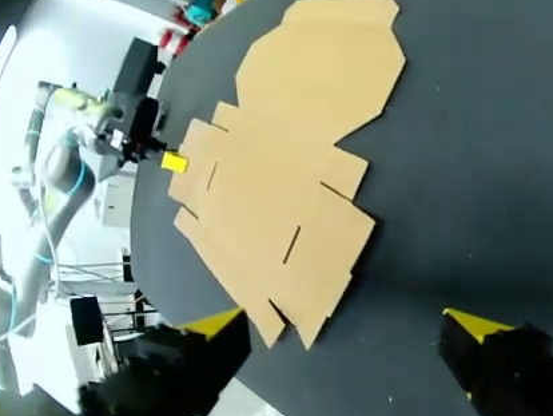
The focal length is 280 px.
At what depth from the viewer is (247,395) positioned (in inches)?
62.50

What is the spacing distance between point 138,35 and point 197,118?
3.439 metres

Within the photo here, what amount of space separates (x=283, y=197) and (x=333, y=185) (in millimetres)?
66

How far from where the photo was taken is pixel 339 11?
0.282 meters

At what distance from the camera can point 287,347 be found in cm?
27.9

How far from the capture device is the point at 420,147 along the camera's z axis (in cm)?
19.8

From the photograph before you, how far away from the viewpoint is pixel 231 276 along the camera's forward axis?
36.2cm

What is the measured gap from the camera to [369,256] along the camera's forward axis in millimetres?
221

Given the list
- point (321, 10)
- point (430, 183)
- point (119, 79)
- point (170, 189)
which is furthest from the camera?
point (119, 79)

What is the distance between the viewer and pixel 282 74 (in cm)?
33.8

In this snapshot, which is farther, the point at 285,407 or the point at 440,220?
the point at 285,407

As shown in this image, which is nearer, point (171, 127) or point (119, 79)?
point (171, 127)

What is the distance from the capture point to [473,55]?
6.49 inches

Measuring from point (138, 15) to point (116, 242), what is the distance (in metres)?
2.671

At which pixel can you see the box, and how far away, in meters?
(297, 131), 0.301 meters

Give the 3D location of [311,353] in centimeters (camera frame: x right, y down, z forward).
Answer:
(2.9, 14.7, 25.4)

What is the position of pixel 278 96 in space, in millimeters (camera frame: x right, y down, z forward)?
(-2, -139, 336)

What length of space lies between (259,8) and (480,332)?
0.567 meters
